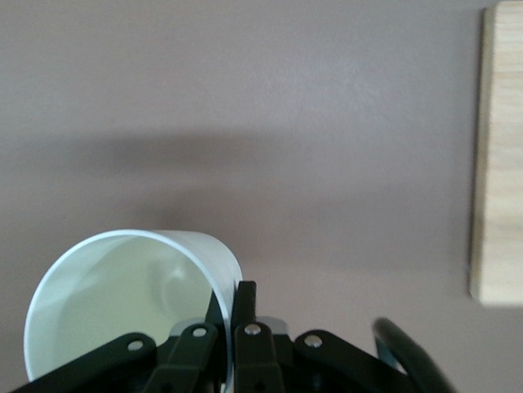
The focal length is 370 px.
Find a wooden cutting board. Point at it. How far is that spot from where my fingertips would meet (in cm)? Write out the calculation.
Where the fingertips would meet: pixel (233, 300), depth ≈ 16.4 cm
Wooden cutting board: pixel (514, 247), depth ≈ 29.0 cm
Ahead = object depth − fingertip depth = 29.0 − 16.4 = 12.6 cm
Right of the fingertips ≈ 21.7 cm
Down from the fingertips ≈ 0.4 cm
Straight-line distance = √(ahead² + right² + down²) = √(12.6² + 21.7² + 0.4²) = 25.1 cm
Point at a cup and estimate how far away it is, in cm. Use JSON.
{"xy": [126, 280], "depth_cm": 18.3}
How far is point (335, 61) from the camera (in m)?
0.288
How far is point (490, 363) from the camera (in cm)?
31.7
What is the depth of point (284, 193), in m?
0.302
